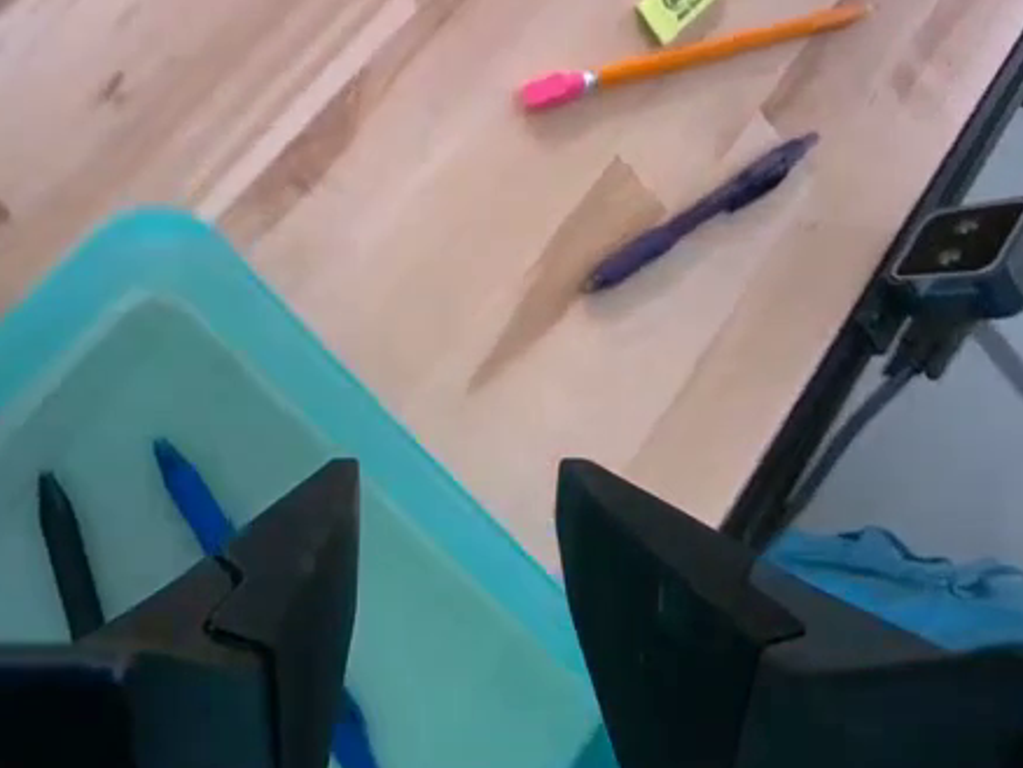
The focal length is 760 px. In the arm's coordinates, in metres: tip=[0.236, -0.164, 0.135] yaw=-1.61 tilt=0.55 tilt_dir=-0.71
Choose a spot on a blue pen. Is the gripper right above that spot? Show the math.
Blue pen: at (192, 500)
Going straight down, the gripper lands at: (273, 455)
Gap right in the picture ≈ -0.027 m
Gap up in the picture ≈ -0.013 m
Picture right, in the arm's axes = (cos(yaw), sin(yaw)) = (cos(-1.61), sin(-1.61)) = (-0.039, -0.999)
Picture up, in the arm's axes = (-sin(yaw), cos(yaw)) = (0.999, -0.039)
Move = gap right · picture right + gap up · picture up = -0.027 · (-0.039, -0.999) + (-0.013) · (0.999, -0.039) = (-0.012, 0.027) m
Target = tip + move = (0.236, -0.164) + (-0.012, 0.027) = (0.224, -0.137) m
Distance to move = √((-0.012)² + 0.027²) = 0.030 m
Lined up (within 0.02 m)? 0.030 ≥ 0.02, so no
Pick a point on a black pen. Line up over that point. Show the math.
Black pen: at (64, 552)
Going straight down, the gripper lands at: (273, 455)
Gap right in the picture ≈ -0.064 m
Gap up in the picture ≈ -0.028 m
Picture right, in the arm's axes = (cos(yaw), sin(yaw)) = (cos(-1.61), sin(-1.61)) = (-0.039, -0.999)
Picture up, in the arm's axes = (-sin(yaw), cos(yaw)) = (0.999, -0.039)
Move = gap right · picture right + gap up · picture up = -0.064 · (-0.039, -0.999) + (-0.028) · (0.999, -0.039) = (-0.025, 0.065) m
Target = tip + move = (0.236, -0.164) + (-0.025, 0.065) = (0.211, -0.099) m
Distance to move = √((-0.025)² + 0.065²) = 0.070 m
Lined up already (within 0.02 m)? 0.070 ≥ 0.02, so no
